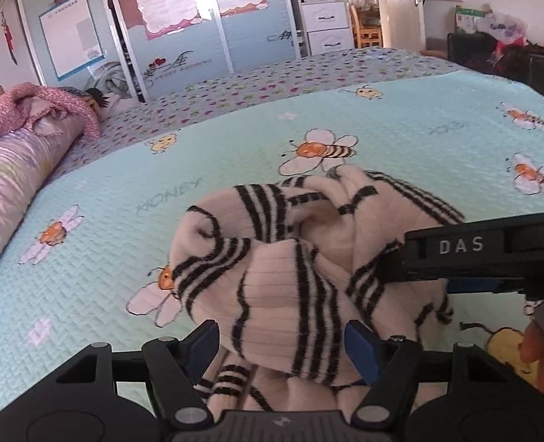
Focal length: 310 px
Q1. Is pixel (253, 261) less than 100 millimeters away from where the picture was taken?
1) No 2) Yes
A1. 1

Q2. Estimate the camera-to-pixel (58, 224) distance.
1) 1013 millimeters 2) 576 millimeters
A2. 2

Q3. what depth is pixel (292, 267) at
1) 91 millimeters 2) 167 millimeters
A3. 2

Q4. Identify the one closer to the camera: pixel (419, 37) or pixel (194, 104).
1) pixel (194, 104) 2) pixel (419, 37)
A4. 1

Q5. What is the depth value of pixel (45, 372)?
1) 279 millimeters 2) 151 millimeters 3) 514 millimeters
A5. 1

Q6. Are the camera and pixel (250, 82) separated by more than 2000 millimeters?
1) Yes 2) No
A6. 2

